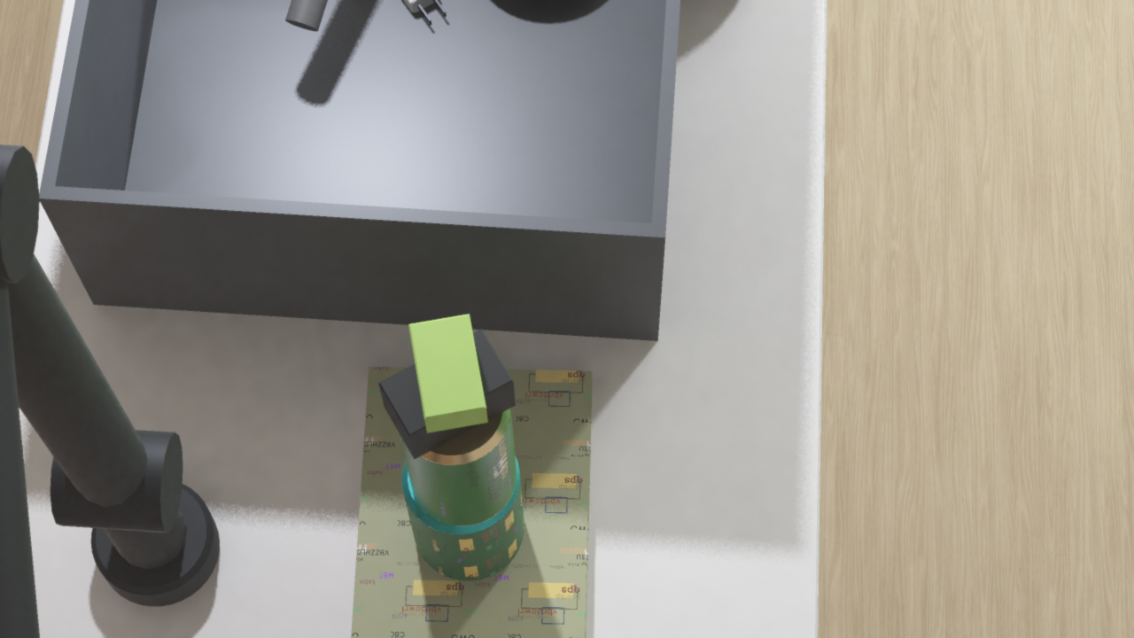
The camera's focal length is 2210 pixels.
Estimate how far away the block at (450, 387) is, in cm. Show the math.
True size ≈ 6.1 cm
Edges: (439, 319), (457, 427)
Apparent size = √((457 − 439)² + (427 − 319)²) = 109 px
Depth = focal length × true size ÷ apparent size = 2210 × 6.1 ÷ 109 = 123.7 cm
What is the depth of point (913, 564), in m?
2.318
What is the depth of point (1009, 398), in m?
2.390
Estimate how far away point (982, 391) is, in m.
2.393
